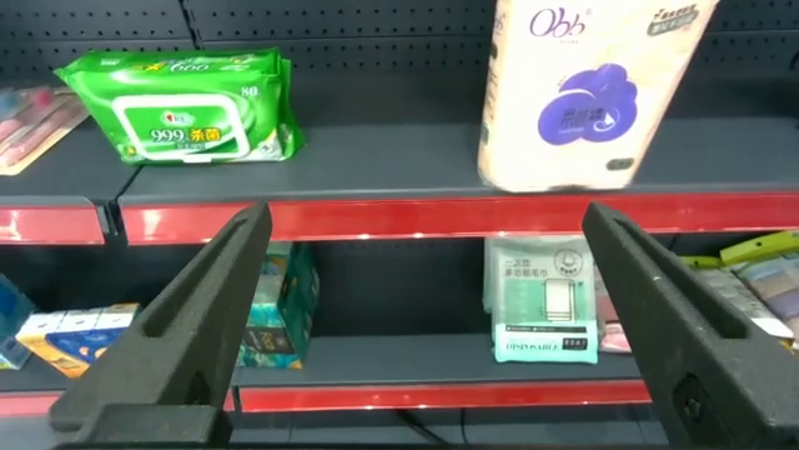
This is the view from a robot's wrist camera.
Operator: I'd like to know the width of the bright green wipes pack. [centimeters] Number only.
Robot: 10.7
Operator: Tell me the actual length of the bright green wipes pack. [centimeters] Number only.
Robot: 18.5
Operator: Compute the depth of the bright green wipes pack in camera coordinates. [centimeters] Number only.
Robot: 38.2
